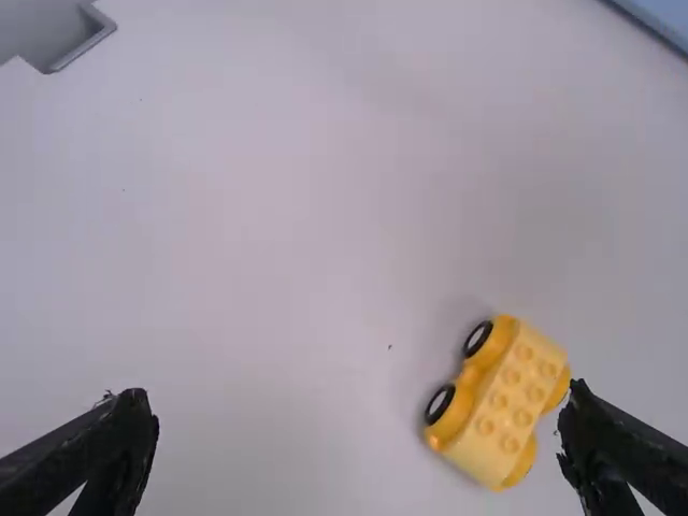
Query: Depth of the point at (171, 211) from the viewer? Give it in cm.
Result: ~28.0 centimeters
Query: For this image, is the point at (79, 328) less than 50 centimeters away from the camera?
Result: Yes
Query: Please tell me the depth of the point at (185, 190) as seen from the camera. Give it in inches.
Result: ~11.2 inches
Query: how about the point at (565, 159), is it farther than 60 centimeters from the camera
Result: No
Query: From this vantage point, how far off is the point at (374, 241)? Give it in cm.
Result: ~29.2 centimeters
